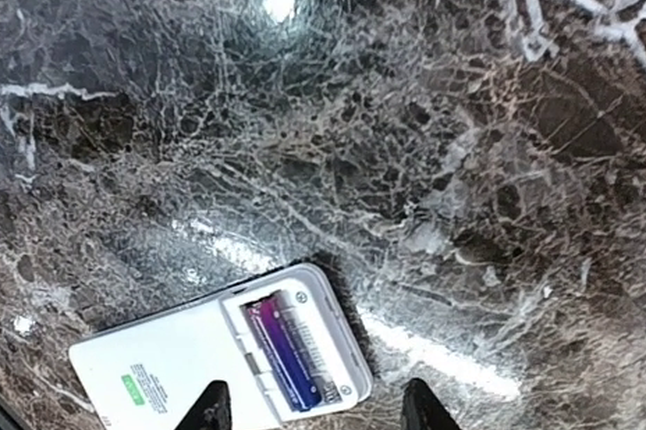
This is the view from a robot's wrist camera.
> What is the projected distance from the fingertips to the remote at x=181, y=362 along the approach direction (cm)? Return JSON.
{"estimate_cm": 5.5}
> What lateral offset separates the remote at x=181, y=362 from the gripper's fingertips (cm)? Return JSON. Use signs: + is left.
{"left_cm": 5.1}
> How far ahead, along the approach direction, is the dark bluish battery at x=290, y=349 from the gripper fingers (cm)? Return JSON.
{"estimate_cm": 4.9}
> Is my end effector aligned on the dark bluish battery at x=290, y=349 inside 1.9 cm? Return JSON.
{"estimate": false}
